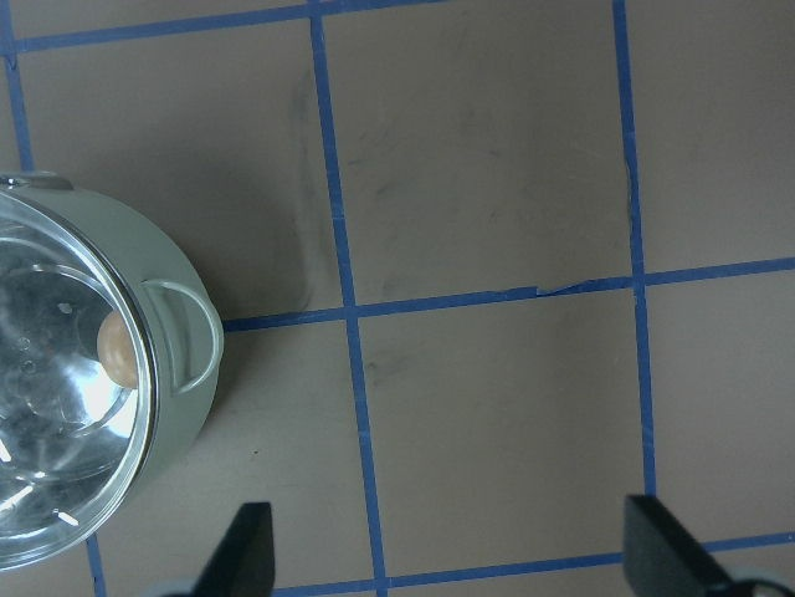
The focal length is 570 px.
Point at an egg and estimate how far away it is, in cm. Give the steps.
Location: (114, 348)
Edges: (109, 313), (121, 387)
Size in pixels = √((121 − 109)² + (387 − 313)²) = 75 px
Actual size ≈ 5.2 cm
Depth = focal length × actual size / size in pixels = 570 × 5.2 / 75 = 39.5 cm
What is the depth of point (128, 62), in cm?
44.7
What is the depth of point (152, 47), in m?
0.446
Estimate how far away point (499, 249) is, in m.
0.466
